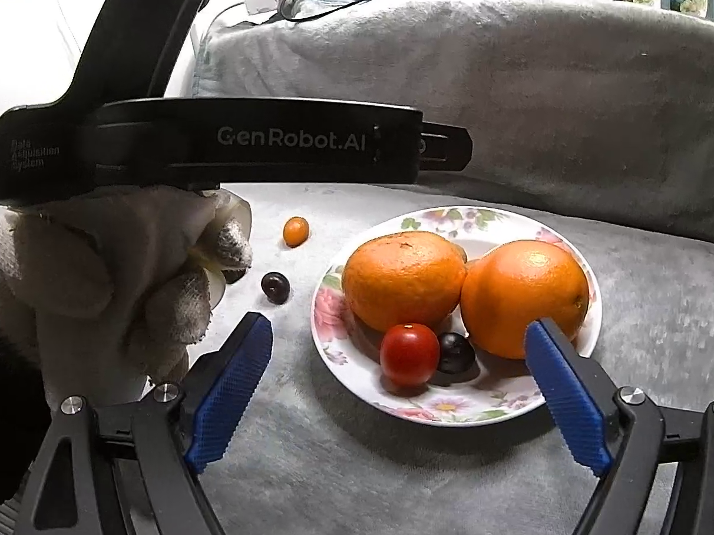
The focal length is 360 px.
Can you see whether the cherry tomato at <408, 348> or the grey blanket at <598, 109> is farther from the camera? the grey blanket
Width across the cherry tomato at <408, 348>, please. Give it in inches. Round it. 1 in
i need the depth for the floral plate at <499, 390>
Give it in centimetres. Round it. 17 cm
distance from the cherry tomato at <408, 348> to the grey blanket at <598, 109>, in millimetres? 236 mm
